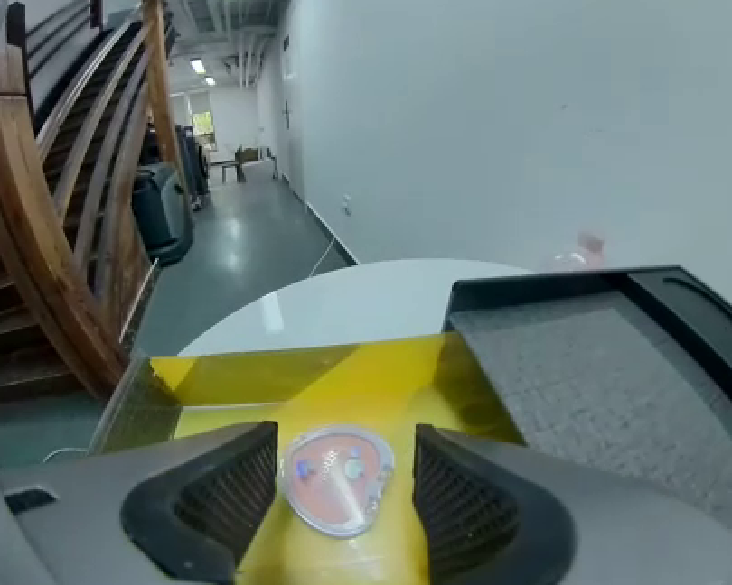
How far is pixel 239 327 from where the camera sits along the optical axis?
0.715 ft

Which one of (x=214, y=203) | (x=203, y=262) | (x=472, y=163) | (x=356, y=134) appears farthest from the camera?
(x=214, y=203)

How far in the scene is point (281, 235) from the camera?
2.155m

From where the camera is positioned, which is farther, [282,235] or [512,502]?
[282,235]

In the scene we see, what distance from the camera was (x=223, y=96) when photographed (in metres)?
3.408

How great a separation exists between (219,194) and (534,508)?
13.410 feet

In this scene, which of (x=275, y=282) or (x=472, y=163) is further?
(x=275, y=282)

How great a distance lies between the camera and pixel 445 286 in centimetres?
27.3

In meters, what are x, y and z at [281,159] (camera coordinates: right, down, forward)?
(-1.238, -1.964, 3.684)

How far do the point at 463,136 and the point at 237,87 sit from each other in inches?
178.92

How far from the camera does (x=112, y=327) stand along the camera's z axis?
0.920m

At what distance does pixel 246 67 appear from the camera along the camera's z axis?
330.6 cm

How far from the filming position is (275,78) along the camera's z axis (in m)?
2.963

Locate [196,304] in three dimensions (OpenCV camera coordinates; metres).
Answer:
(-0.940, 0.064, 1.358)

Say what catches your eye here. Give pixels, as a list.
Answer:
- small round pink compact (337, 481)
- yellow see-through box (317, 376)

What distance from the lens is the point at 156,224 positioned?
4.960 ft

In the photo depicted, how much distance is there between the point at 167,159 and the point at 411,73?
2189 mm

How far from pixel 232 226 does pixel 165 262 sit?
81.9 cm
